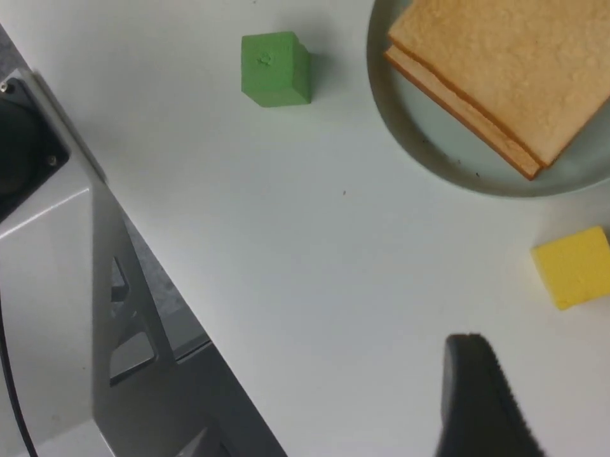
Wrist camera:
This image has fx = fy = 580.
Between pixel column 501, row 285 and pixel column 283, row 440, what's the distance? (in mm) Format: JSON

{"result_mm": 170}

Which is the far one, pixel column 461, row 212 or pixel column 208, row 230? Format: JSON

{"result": "pixel column 208, row 230"}

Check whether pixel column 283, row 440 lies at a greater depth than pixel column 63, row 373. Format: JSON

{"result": false}

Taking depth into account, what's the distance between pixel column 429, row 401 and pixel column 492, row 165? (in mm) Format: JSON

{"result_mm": 148}

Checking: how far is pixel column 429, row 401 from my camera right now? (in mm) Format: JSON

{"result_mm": 345}

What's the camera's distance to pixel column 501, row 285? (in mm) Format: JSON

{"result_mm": 337}

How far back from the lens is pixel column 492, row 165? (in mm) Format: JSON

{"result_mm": 341}

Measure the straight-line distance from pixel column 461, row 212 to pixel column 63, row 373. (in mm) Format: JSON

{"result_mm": 350}

